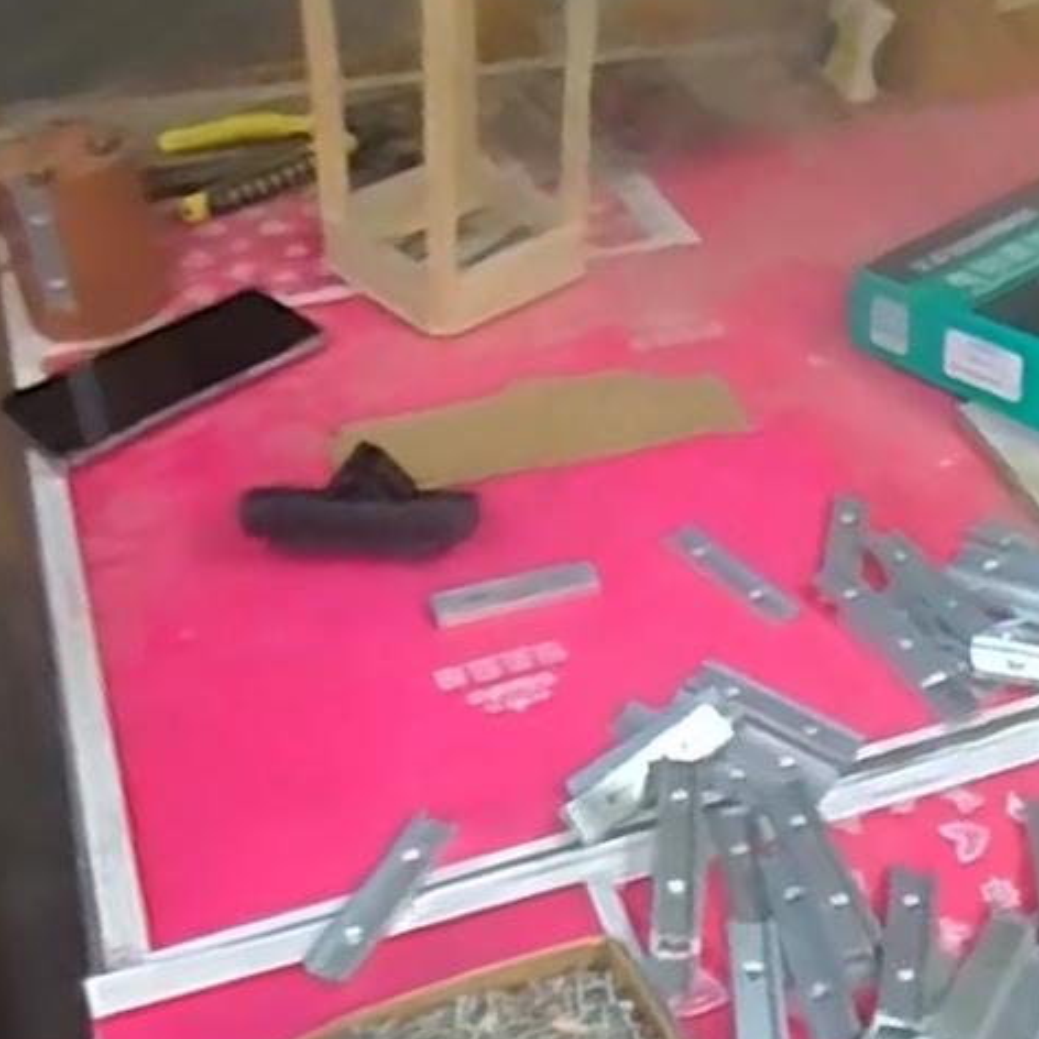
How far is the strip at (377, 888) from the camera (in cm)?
59.1
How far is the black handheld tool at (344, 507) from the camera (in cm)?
74.8
